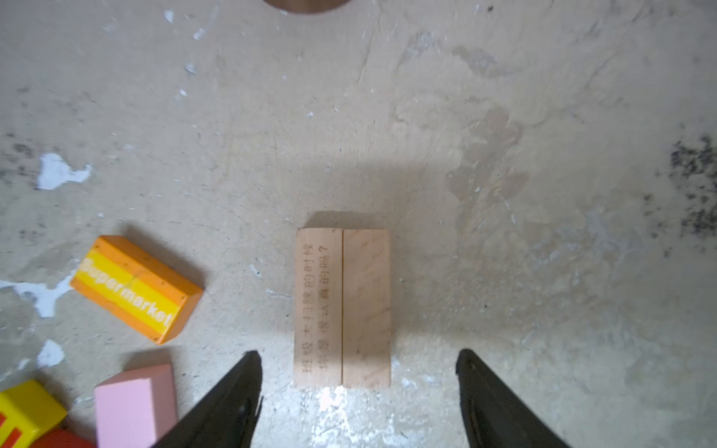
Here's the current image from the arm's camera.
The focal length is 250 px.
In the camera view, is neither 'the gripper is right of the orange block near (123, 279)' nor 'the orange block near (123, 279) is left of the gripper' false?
Yes
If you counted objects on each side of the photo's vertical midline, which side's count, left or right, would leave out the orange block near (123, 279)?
Right
